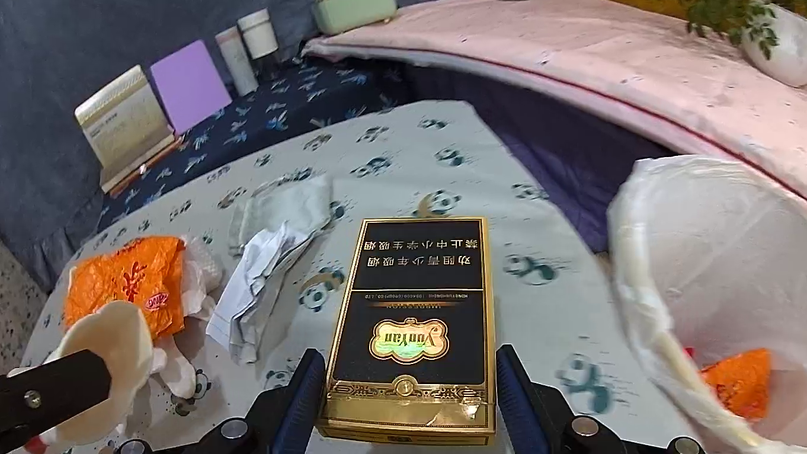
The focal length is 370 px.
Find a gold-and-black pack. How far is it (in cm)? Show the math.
Pixel: (408, 324)
Edge pixels: (336, 331), (493, 331)
Apparent size = 493 - 336 = 157 px
Real size ~ 5.3 cm
Depth = focal length * real size / apparent size = 370 * 5.3 / 157 = 12.5 cm
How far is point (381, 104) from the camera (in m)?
0.72
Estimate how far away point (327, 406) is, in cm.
10.7
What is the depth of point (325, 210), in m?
0.28
